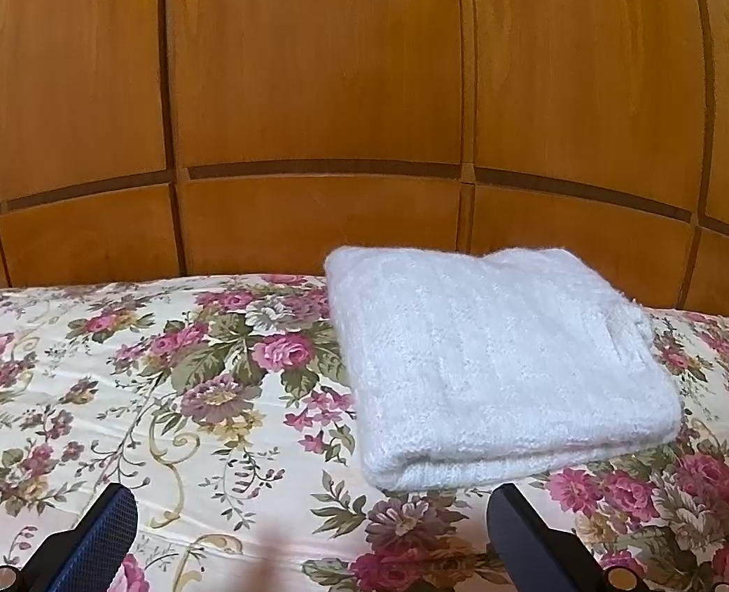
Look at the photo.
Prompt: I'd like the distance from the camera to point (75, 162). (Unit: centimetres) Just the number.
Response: 52.1

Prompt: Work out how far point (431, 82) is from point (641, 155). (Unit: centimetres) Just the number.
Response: 29.6

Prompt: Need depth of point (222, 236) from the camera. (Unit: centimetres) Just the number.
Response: 56.6

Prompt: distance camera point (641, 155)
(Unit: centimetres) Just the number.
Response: 47.7

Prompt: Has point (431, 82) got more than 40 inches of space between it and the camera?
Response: no

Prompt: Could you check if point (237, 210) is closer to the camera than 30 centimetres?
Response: no

